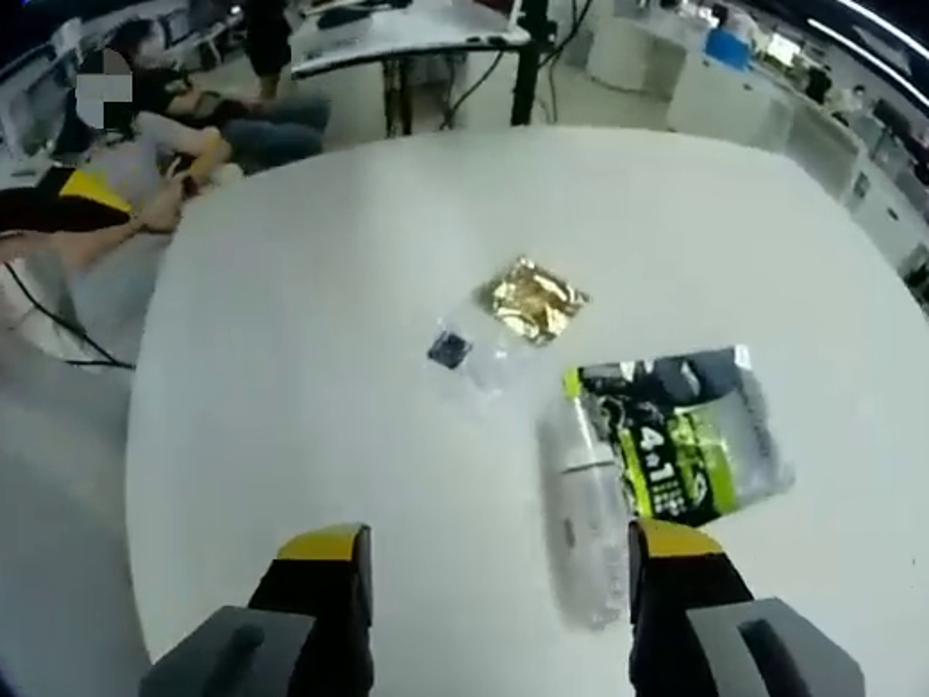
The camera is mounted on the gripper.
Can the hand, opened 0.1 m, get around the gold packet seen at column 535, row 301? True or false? True
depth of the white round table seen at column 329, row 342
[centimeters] Depth: 24 cm.
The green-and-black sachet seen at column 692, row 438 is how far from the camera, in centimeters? About 22 cm from the camera.
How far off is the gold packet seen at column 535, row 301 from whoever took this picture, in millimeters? It's about 268 mm away.
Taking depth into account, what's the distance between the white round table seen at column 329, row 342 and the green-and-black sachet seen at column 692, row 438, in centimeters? Around 25 cm, point to point.
